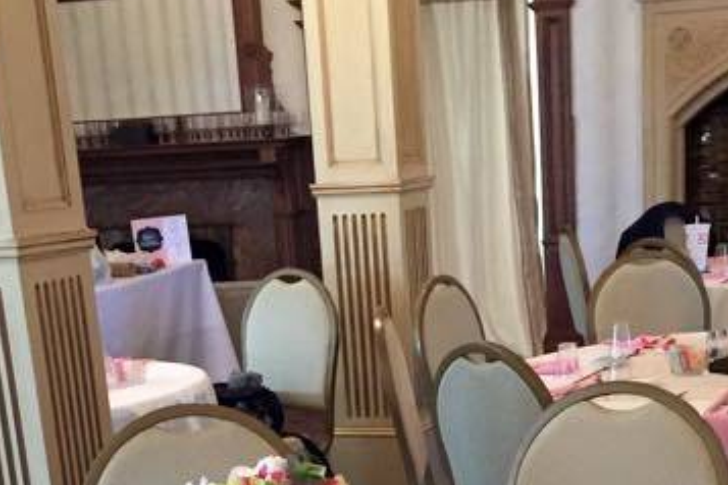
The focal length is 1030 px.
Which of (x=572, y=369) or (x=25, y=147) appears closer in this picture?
(x=25, y=147)

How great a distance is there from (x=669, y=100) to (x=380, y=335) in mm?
3797

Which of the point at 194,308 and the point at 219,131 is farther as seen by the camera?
the point at 219,131

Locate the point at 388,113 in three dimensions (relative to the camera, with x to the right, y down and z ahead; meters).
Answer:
(0.09, -0.45, 3.59)

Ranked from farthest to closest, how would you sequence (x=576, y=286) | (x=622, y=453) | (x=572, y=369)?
(x=576, y=286), (x=572, y=369), (x=622, y=453)

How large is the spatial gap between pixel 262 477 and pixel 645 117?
5.36 metres

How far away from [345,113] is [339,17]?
332mm

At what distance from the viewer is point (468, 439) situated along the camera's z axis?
2383 millimetres

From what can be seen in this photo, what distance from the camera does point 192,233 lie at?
696cm

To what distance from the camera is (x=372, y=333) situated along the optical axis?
12.3 ft

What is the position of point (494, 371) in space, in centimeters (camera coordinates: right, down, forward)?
(29, 29, 229)

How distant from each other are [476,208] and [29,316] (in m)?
5.22

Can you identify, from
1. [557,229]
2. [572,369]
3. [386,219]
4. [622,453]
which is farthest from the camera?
[557,229]

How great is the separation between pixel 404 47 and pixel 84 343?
1674 mm

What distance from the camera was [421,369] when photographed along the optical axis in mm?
2988

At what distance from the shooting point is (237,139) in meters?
6.58

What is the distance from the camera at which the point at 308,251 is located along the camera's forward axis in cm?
683

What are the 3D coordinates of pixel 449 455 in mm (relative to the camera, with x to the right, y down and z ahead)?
(207, 513, 2457)

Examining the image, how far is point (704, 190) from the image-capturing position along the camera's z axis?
6.32 m

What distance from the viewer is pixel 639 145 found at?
6266mm

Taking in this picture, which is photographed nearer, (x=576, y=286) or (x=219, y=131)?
(x=576, y=286)

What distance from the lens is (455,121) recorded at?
24.0ft

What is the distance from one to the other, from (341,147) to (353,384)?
880mm
